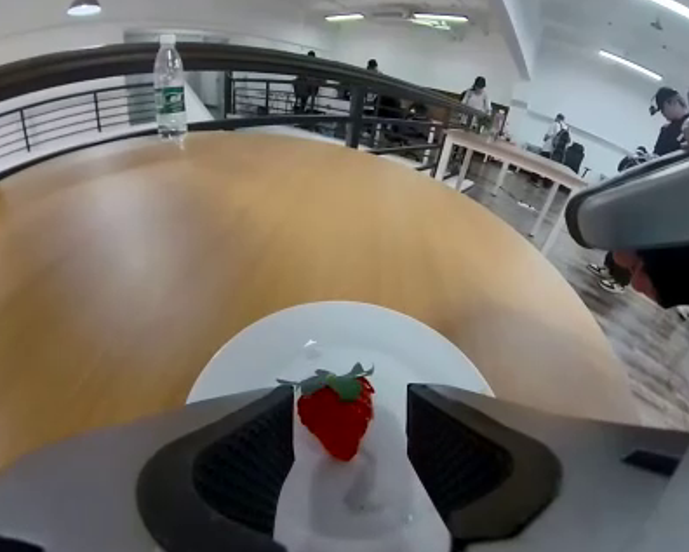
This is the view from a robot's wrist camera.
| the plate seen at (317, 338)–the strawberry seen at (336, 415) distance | 0.052 m |
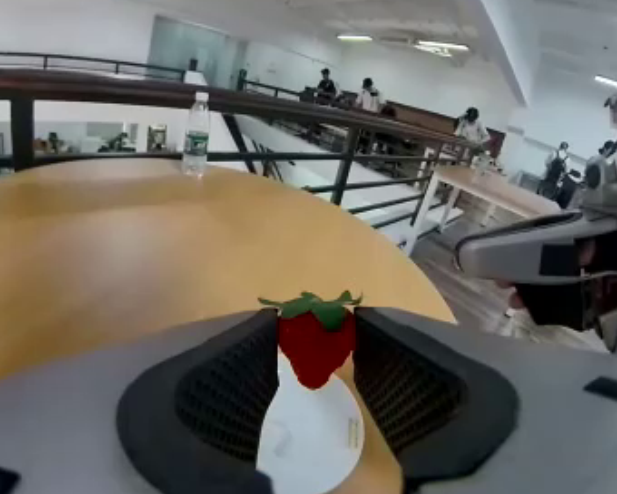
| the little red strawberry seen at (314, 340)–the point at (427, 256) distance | 2.324 m |
